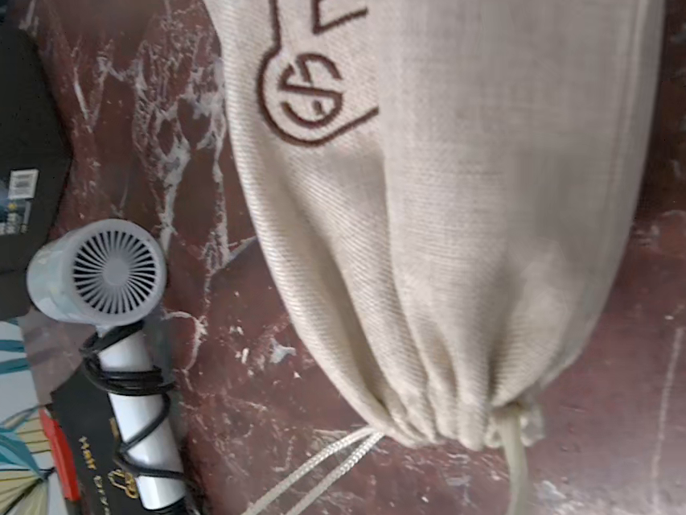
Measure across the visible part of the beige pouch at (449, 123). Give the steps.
True size ≈ 10.2 cm
Endpoints: (227, 123), (650, 123)
Apparent size = 650 − 227 = 423 px
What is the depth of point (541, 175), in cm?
11.0
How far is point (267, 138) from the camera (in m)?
0.146
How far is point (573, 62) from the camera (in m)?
0.107
